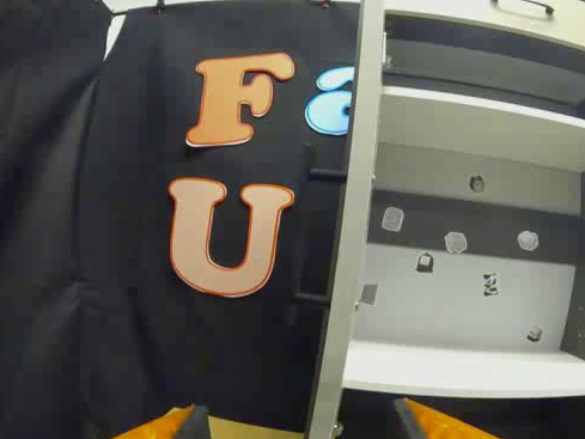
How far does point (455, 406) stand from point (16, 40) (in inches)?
57.83

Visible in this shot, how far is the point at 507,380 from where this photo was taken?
1.478 ft

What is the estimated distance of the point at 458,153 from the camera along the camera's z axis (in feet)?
2.443

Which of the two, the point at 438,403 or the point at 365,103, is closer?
the point at 365,103

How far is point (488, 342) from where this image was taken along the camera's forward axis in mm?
682

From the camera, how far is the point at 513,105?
1.692 feet

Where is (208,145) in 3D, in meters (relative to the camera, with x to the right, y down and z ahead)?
(-0.224, -0.226, 0.990)

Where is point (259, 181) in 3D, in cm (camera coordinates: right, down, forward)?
(-8.3, -10.8, 94.4)

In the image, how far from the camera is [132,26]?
43.07 inches

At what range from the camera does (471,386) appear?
42.7 centimetres

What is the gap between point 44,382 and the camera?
0.699m

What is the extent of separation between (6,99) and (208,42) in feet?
2.120

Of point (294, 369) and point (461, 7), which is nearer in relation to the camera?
point (461, 7)

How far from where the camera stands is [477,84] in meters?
0.763

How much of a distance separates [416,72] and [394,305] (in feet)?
1.908

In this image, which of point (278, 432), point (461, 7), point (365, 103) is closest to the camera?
point (365, 103)

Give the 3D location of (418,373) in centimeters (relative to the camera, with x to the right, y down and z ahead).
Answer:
(18.0, 25.0, 48.7)

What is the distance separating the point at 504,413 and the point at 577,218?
1.684 ft

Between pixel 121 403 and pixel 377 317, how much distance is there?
2.369 ft

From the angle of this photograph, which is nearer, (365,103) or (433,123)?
(365,103)

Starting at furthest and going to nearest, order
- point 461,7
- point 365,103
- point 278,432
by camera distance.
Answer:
point 278,432 > point 461,7 > point 365,103

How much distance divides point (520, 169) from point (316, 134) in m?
0.506

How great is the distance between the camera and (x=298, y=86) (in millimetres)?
997
